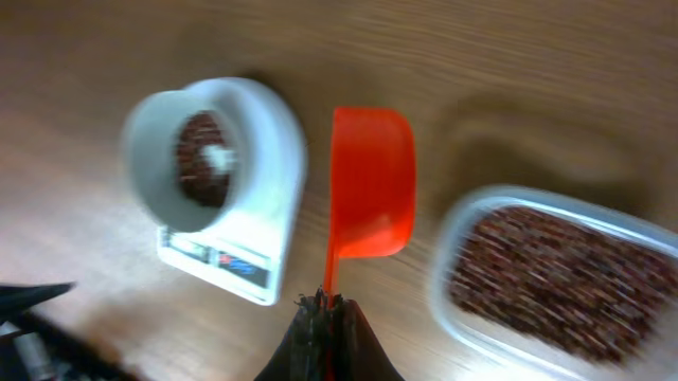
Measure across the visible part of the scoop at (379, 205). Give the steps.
Actual size ≈ 2.7 cm
Opposite edges: (331, 203), (413, 207)
Apparent size = √((413 - 331)² + (207 - 203)²) = 82 px
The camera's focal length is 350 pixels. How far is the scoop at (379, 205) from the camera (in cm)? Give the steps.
Depth = focal length · actual size / apparent size = 350 · 2.7 / 82 = 11.5 cm
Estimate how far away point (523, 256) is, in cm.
23.9
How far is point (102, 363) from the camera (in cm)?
50.5
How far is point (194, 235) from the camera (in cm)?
37.7
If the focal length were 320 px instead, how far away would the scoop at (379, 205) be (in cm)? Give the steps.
Depth = focal length · actual size / apparent size = 320 · 2.7 / 82 = 10.5 cm
